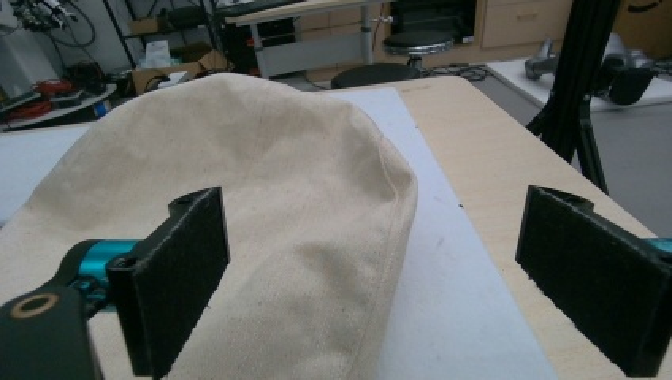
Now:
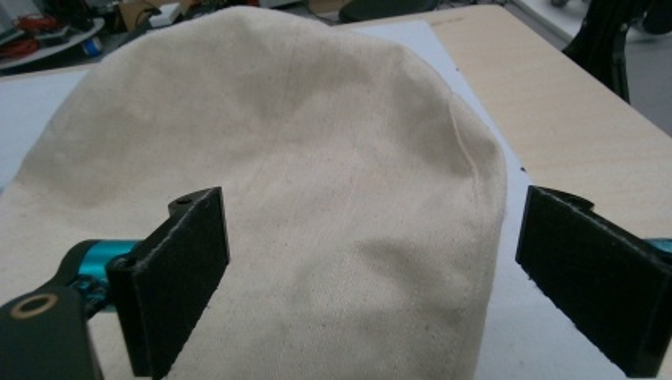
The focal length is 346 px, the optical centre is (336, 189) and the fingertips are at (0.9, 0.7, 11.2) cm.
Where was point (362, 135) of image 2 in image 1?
[316, 172]
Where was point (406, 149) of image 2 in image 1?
[350, 183]
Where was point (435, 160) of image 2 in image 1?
[370, 190]
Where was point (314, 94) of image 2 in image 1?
[280, 140]
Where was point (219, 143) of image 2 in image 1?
[200, 178]
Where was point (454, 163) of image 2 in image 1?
[382, 191]
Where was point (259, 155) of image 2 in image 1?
[232, 188]
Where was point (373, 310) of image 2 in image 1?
[301, 295]
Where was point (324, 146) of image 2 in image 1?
[285, 181]
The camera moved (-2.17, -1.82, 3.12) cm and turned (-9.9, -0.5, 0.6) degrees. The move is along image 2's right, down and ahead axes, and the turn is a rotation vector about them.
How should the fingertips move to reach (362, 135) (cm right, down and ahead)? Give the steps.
Same point in image 1: (316, 172)
Lens distortion: small
Without the rotation = (316, 172) rotated by (9.9, 0.5, -0.6) degrees = (318, 111)
Parallax in x = 318 - 362 = -44 px
Pixels from centre = 318 - 336 = -18 px
Depth = (focal length · move right - pixels from centre · move ahead) / parallax = (346 · (-2.17) - (-18) · 3.12) / (-44) = (-750.82 - (-56.16)) / (-44) = -694.66 / (-44) = 15.8 cm
Right of the camera = (x - centre x) · depth / focal length = (362 - 336) · 15.8 / 346 = 1.2 cm
Down from the camera = (y - centre y) · depth / focal length = (135 - 189) · 15.8 / 346 = -2.5 cm
Offset = (right, down, depth) - fingertips = (1.2, -2.5, 15.8) - (0.9, 0.7, 11.2) = (0.3, -3.2, 4.6) cm
Is that point where the fingertips would close? no
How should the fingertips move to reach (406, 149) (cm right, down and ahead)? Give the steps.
Same point in image 1: (350, 183)
Lens distortion: small
Without the rotation = (350, 183) rotated by (9.9, 0.5, -0.6) degrees = (353, 122)
Parallax in x = 353 - 406 = -53 px
Pixels from centre = 353 - 336 = 17 px
Depth = (focal length · move right - pixels from centre · move ahead) / parallax = (346 · (-2.17) - 17 · 3.12) / (-53) = (-750.82 - 53.04) / (-53) = -803.86 / (-53) = 15.2 cm
Right of the camera = (x - centre x) · depth / focal length = (406 - 336) · 15.2 / 346 = 3.1 cm
Down from the camera = (y - centre y) · depth / focal length = (149 - 189) · 15.2 / 346 = -1.8 cm
Offset = (right, down, depth) - fingertips = (3.1, -1.8, 15.2) - (0.9, 0.7, 11.2) = (2.2, -2.5, 4.0) cm
Is that point where the fingertips would close? no
